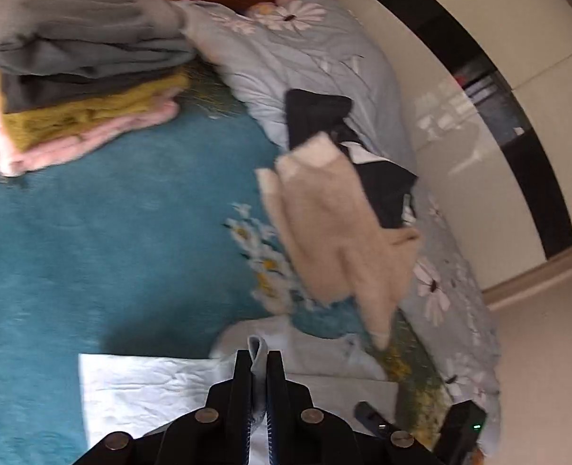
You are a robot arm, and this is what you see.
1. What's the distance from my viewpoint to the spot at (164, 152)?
41.8 centimeters
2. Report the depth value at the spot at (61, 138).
27.1 centimeters
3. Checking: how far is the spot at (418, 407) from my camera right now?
54.3 centimeters
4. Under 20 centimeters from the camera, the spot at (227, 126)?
No
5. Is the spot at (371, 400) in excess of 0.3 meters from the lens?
Yes
